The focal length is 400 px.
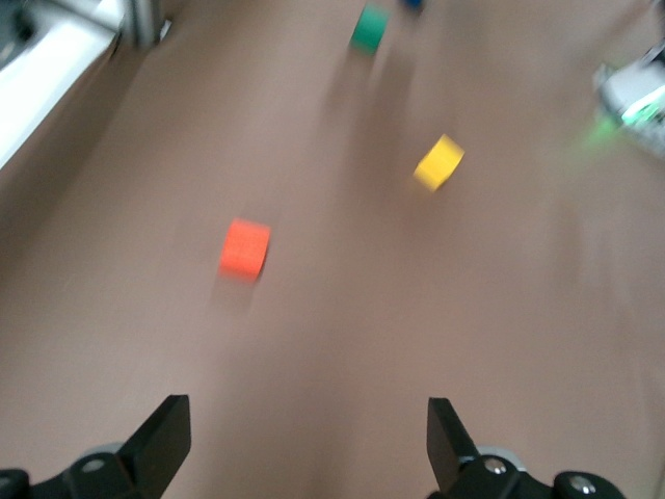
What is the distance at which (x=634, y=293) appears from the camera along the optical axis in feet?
2.530

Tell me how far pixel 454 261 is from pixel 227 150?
39.7cm

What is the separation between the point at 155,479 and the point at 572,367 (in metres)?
0.702

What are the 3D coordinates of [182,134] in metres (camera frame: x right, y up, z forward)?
(-0.223, 0.174, 0.584)

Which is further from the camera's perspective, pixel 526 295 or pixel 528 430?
pixel 526 295

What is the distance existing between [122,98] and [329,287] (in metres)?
0.403

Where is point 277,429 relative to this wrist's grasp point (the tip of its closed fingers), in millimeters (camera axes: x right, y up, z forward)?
(-58, -146, 311)

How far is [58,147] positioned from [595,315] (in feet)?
2.904

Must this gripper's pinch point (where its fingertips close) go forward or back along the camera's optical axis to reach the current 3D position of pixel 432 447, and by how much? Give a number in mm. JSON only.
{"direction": "back", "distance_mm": 24}

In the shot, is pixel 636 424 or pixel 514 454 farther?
pixel 636 424

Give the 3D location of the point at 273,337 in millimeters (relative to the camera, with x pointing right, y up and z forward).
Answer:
(-79, -107, 516)

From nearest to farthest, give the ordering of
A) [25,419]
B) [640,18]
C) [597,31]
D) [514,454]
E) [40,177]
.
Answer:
[25,419]
[40,177]
[514,454]
[597,31]
[640,18]

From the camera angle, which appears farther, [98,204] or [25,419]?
[98,204]

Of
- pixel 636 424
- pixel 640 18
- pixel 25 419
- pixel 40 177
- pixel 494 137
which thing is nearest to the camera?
pixel 25 419

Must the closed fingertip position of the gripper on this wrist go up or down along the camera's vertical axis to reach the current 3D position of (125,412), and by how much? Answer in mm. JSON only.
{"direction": "down", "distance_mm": 109}

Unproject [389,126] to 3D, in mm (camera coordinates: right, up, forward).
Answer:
(96, 230, 726)

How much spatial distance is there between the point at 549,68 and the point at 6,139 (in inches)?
43.06

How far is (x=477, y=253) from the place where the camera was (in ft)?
2.232

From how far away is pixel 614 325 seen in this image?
0.721 m

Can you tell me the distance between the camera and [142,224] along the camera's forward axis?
0.516m

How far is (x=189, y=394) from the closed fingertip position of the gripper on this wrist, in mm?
350

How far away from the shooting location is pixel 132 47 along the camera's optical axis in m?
0.611

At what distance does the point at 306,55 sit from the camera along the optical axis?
726 mm

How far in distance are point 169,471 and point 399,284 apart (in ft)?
1.633

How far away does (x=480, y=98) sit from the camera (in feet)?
2.774

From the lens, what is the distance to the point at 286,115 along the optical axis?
0.658m

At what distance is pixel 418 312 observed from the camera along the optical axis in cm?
59.9
